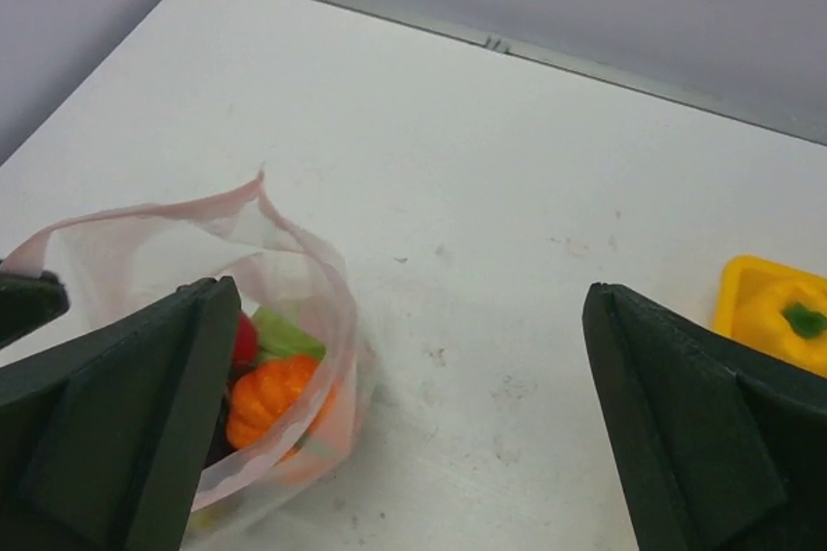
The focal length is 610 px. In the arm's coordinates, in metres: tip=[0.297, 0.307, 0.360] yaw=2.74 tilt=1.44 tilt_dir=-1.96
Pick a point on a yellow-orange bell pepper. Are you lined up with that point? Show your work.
Yellow-orange bell pepper: pixel (792, 324)
Spot straight below the gripper: (451, 495)
Error right in the picture ≈ 0.245 m
Error up in the picture ≈ 0.096 m
Picture right, in the arm's axes = (cos(yaw), sin(yaw)) = (cos(2.74), sin(2.74)) = (-0.920, 0.391)
Picture up, in the arm's axes = (-sin(yaw), cos(yaw)) = (-0.391, -0.920)
Move = error right × picture right + error up × picture up = 0.245 × (-0.920, 0.391) + 0.096 × (-0.391, -0.920) = (-0.263, 0.007) m
Target = tip + move = (0.297, 0.307) + (-0.263, 0.007) = (0.034, 0.314) m
Distance to move = √((-0.263)² + 0.007²) = 0.263 m
Lined up (within 0.02 m)? 0.263 ≥ 0.02, so no
